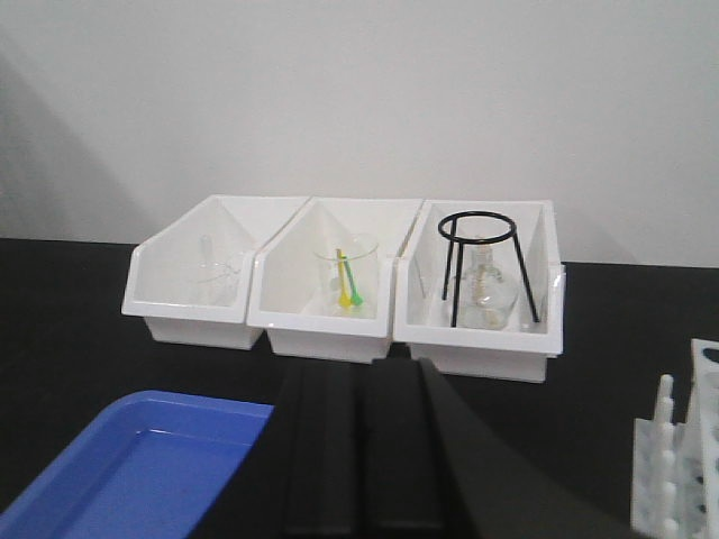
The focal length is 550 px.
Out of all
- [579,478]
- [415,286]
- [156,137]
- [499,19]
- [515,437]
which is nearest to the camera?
[579,478]

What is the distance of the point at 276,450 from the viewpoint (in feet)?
0.28

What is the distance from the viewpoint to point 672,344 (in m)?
0.58

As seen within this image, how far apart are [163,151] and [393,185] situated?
1.204ft

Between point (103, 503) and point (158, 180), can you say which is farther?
point (158, 180)

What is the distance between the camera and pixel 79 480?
46.8 centimetres

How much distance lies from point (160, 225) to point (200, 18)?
344mm

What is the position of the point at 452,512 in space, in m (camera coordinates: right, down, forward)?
(0.012, 0.034, 0.073)

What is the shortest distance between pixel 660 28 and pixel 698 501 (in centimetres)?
50.2

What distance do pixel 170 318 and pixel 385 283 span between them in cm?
25.0

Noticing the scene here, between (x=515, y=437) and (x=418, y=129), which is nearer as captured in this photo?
(x=515, y=437)

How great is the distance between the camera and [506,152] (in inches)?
28.36

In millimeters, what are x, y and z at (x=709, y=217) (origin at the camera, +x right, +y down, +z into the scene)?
(434, -46, 687)

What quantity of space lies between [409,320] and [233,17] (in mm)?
481

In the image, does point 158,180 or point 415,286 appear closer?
point 415,286

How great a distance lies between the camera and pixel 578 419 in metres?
0.49

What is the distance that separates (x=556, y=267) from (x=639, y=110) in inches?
10.72

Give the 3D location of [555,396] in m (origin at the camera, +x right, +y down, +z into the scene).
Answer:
(0.186, 0.134, 0.523)

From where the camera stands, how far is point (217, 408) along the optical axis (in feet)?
1.65

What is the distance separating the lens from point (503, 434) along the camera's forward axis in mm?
489

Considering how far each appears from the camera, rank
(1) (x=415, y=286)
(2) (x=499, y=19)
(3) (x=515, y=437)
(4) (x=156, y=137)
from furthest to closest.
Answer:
1. (4) (x=156, y=137)
2. (2) (x=499, y=19)
3. (1) (x=415, y=286)
4. (3) (x=515, y=437)

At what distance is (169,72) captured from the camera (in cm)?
80.2

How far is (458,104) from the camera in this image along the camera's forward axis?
710mm
